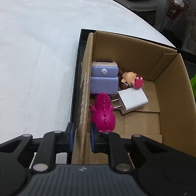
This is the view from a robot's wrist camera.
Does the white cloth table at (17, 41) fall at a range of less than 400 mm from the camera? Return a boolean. True
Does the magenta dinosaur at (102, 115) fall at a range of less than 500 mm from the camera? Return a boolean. True
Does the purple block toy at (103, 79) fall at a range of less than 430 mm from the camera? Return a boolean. True
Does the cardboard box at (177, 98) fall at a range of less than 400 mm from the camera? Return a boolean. True
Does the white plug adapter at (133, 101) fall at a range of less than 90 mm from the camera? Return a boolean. False
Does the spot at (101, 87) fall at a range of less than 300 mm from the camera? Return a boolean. True
